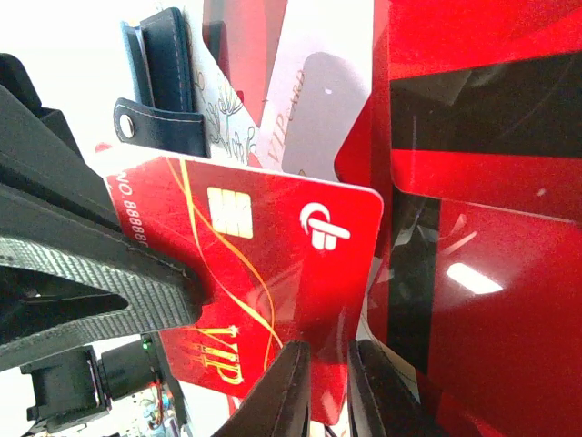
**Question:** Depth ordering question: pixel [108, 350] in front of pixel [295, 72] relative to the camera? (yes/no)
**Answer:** no

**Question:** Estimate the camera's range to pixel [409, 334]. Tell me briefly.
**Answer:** 2.8 inches, roughly.

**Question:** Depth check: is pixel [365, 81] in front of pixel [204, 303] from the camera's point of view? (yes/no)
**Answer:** yes

